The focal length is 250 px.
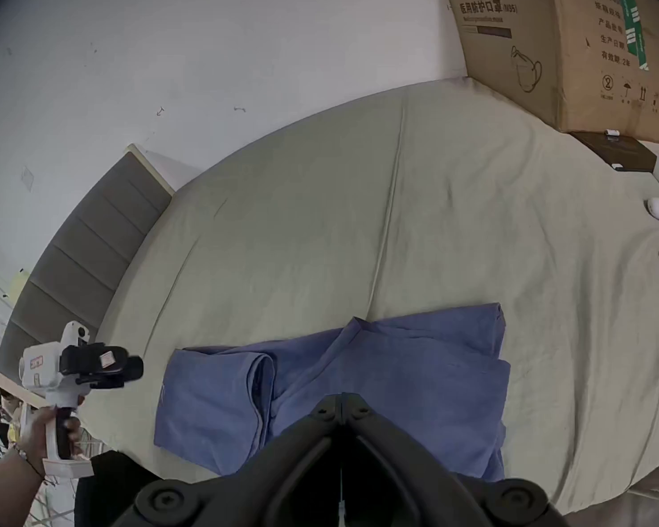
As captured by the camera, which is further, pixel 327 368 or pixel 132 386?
pixel 132 386

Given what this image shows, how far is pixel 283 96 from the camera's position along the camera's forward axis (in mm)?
904

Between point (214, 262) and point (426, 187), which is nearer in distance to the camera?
point (426, 187)

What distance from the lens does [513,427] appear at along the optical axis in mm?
147

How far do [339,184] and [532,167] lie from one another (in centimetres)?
36.0

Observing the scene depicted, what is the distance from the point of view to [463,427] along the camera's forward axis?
162mm

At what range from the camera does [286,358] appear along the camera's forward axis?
11.03 inches

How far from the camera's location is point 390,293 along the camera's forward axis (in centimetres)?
28.5

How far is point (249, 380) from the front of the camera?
261 mm

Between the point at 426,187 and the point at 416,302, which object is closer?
the point at 416,302

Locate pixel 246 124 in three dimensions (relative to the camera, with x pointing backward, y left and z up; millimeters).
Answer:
(-996, 371, 626)

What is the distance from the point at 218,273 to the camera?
0.47 metres

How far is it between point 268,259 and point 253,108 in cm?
87.1

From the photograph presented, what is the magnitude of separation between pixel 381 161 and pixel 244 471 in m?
0.52

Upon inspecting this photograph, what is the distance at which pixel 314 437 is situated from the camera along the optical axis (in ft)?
0.21

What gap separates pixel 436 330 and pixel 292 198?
40.1 centimetres

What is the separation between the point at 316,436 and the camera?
2.60 inches

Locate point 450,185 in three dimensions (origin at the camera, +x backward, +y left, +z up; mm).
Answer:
(-363, -190, 129)

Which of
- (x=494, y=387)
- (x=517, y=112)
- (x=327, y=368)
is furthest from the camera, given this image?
(x=517, y=112)

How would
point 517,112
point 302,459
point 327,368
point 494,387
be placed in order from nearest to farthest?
point 302,459 < point 494,387 < point 327,368 < point 517,112

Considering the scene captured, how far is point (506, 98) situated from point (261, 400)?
922 millimetres

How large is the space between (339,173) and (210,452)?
527mm

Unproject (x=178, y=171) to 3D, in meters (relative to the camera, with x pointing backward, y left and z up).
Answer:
(-1.149, 0.798, 0.509)
